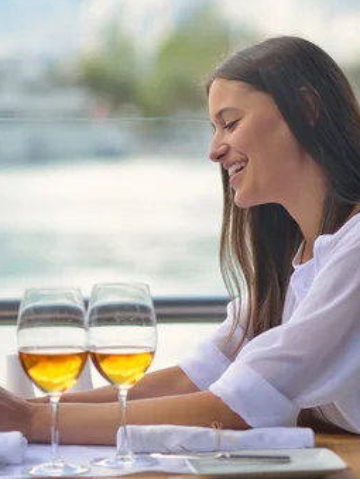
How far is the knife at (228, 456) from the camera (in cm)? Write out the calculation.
Opposite edges: (149, 456), (291, 456)
True size across the line of sight ≈ 16.5 cm
Apparent size = 291 - 149 = 142 px
Focal length ≈ 1980 px
Distance from the camera = focal length × true size / apparent size = 1980 × 16.5 / 142 = 230.1 cm
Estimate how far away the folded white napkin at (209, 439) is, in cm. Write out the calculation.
Opposite edges: (129, 438), (314, 438)
True size across the line of sight ≈ 22.3 cm
Apparent size = 314 - 129 = 185 px
Distance from the camera = focal length × true size / apparent size = 1980 × 22.3 / 185 = 238.7 cm
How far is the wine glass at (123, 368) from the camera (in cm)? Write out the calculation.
Opposite edges: (121, 282), (121, 468)
True size across the line of sight ≈ 21.9 cm
Apparent size = 468 - 282 = 186 px
Distance from the camera = focal length × true size / apparent size = 1980 × 21.9 / 186 = 233.1 cm
